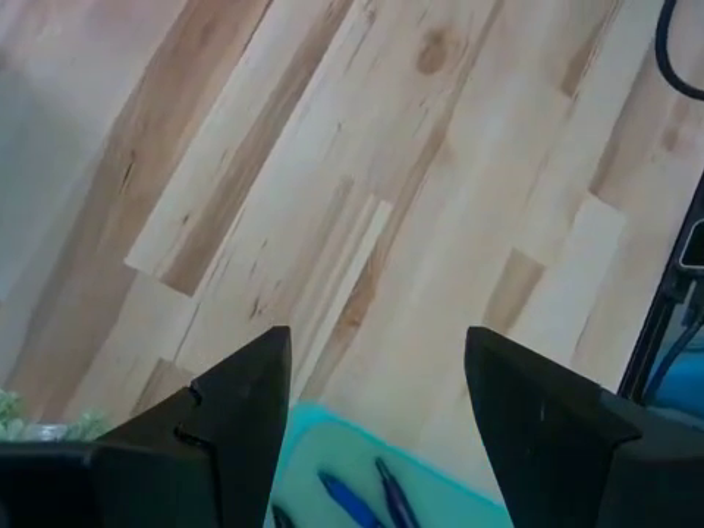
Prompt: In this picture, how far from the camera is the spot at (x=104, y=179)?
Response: 27.6cm.

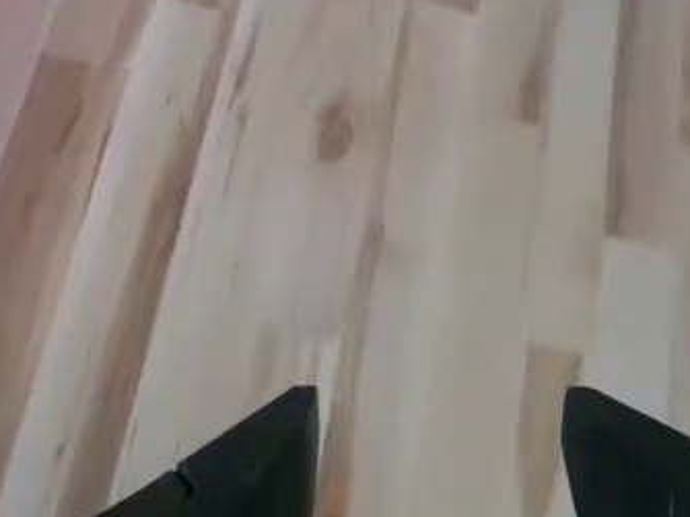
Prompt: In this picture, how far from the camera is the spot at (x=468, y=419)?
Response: 32.3cm.

